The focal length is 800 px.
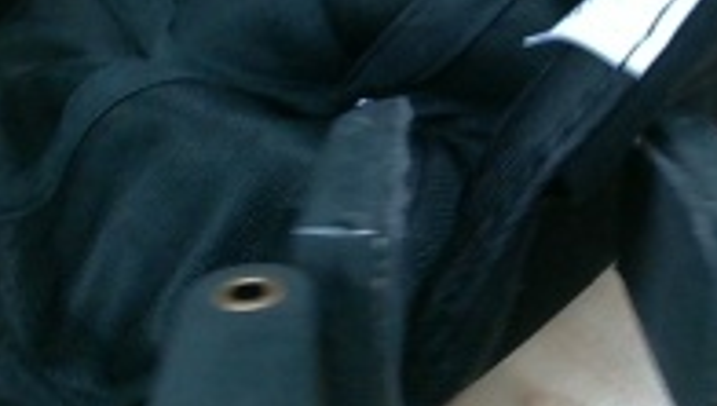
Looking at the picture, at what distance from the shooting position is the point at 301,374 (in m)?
0.06

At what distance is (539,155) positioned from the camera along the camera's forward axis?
0.09 m

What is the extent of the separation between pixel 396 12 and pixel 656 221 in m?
0.10

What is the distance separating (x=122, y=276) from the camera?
171 mm

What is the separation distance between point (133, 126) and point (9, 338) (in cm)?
4.9

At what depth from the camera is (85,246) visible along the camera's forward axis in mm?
178

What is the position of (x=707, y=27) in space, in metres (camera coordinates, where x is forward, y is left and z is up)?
(0.090, -0.042, 0.021)

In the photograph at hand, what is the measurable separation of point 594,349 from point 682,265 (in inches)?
3.22

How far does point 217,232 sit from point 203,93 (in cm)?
3.4

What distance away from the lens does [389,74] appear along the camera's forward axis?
0.570 ft

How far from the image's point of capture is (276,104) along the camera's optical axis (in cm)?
18.2

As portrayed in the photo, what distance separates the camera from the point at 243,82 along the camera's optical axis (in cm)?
18.5

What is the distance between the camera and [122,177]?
7.03 inches

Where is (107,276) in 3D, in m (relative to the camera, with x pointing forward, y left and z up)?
(0.172, 0.051, -0.014)

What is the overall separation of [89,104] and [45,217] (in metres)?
0.03

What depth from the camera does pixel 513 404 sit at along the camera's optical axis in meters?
0.15

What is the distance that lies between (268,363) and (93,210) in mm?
125

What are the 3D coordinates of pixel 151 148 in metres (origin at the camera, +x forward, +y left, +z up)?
(0.177, 0.044, 0.012)
